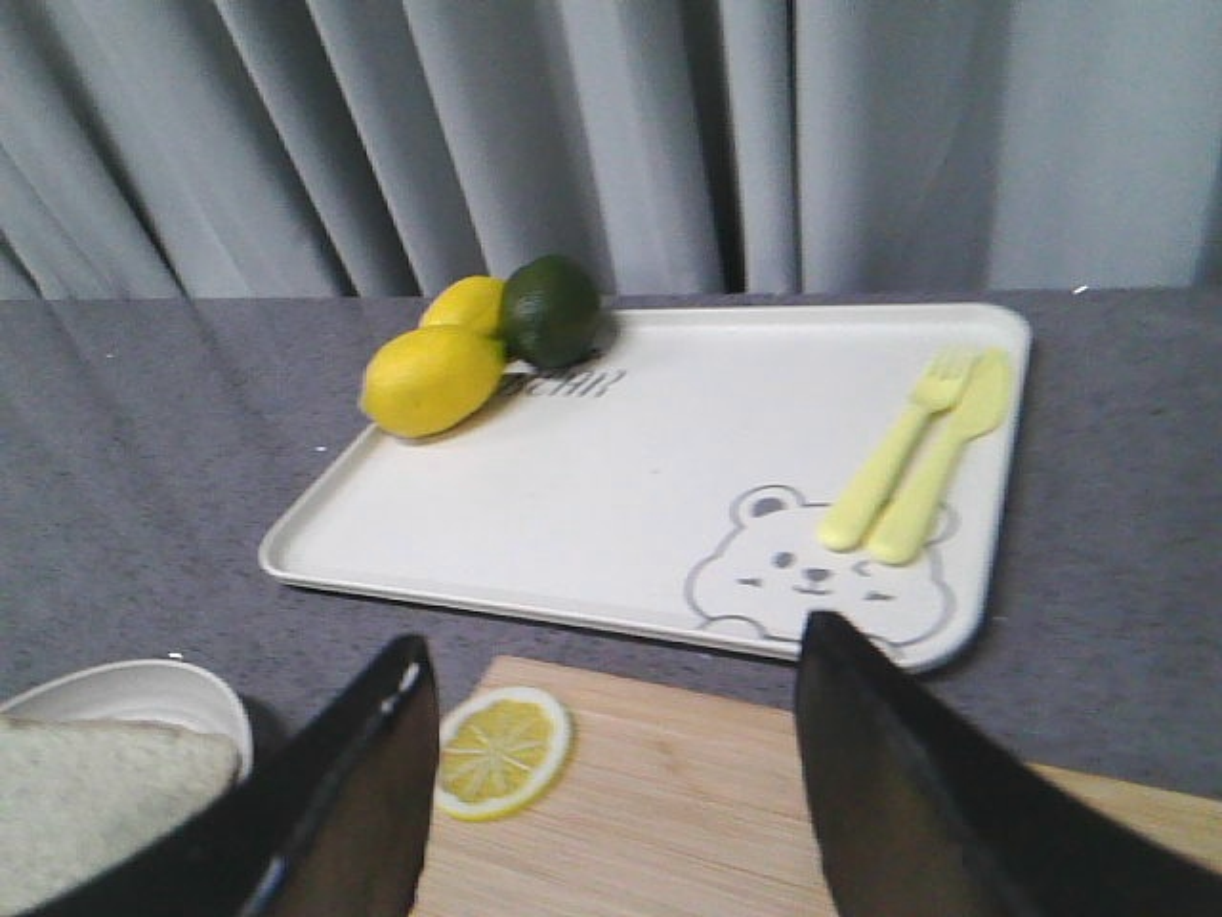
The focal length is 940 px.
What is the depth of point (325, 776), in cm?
8.1
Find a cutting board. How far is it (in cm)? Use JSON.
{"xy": [673, 816], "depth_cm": 33.1}
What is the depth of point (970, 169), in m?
0.583
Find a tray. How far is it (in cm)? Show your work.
Pixel: (642, 491)
Opposite edges: (356, 440), (1004, 490)
Size in the image = √((1004 - 356)² + (490 - 440)²) = 650 px
True size ≈ 37.2 cm
Depth = focal length × true size / size in the image = 940 × 37.2 / 650 = 53.8 cm
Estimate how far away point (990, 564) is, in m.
0.394
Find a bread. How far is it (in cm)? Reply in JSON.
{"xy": [90, 788], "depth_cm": 36.4}
